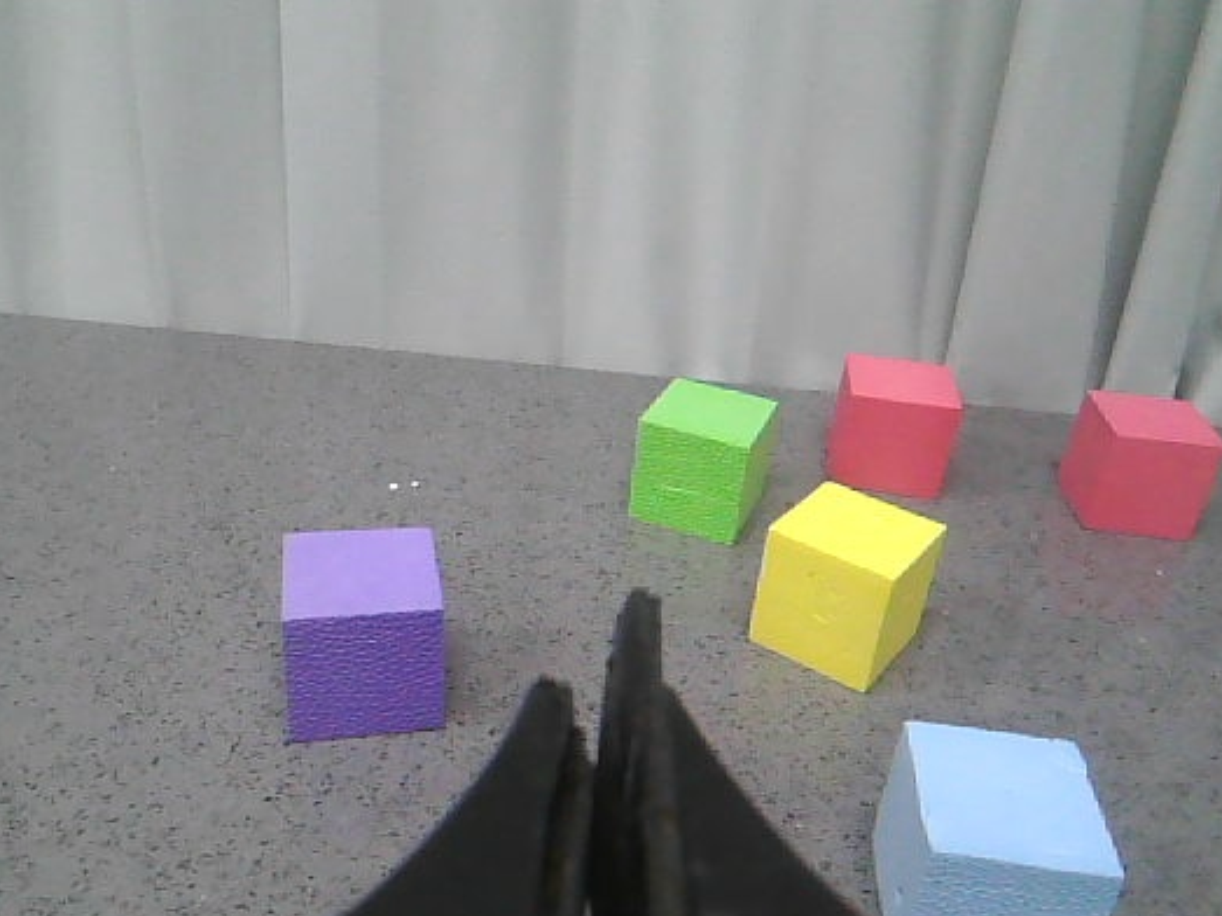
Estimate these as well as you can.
Suppose the camera were aimed squarely at the purple cube @ column 365, row 615. Which way, left or right, should it pan to center the pink cube @ column 900, row 407?
Right.
With x increasing to the right across the image, is the x-coordinate of the resting block @ column 998, row 868 less than that of the green cube @ column 709, row 435?
No.
Rebuilding this photo as paper cutout layers, should the resting block @ column 998, row 868 be placed in front of the green cube @ column 709, row 435?
Yes.
Suppose the robot is aiming for the pink cube @ column 900, row 407 but is positioned above the green cube @ column 709, row 435 by mistake. To fix this, should it move left or right?
Right.
Sorting by position in the frame with the highest in the image listed first, which of the yellow cube @ column 849, row 559 or the pink cube @ column 900, row 407 comes first?
The pink cube.
To switch this shot from landscape to portrait, suppose you rotate it a quarter turn to the left, counterclockwise. Would the resting block @ column 998, row 868 then sit below or above the purple cube @ column 365, row 615?
Above.
